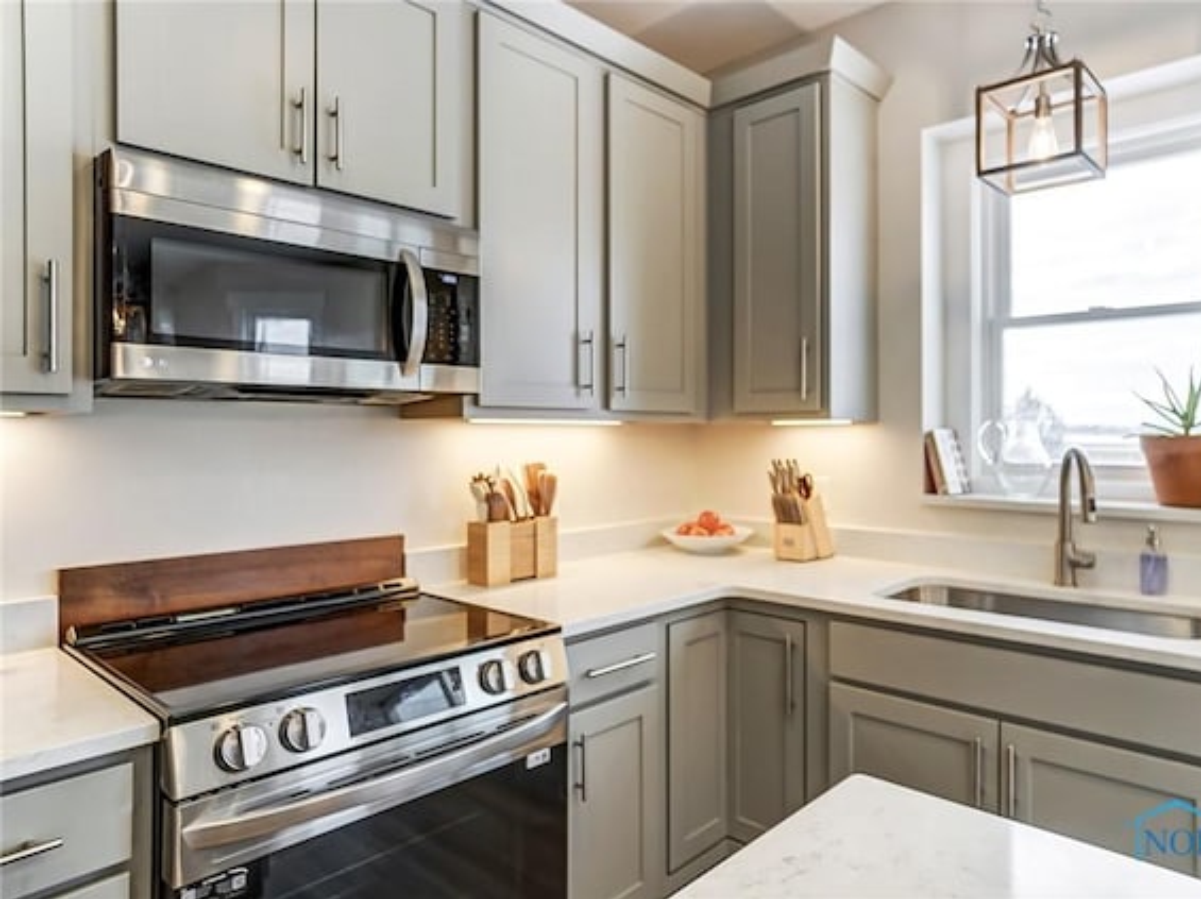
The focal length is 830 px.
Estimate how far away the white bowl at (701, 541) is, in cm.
280.7
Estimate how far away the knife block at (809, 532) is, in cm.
269.7
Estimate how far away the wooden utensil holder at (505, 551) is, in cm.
233.2
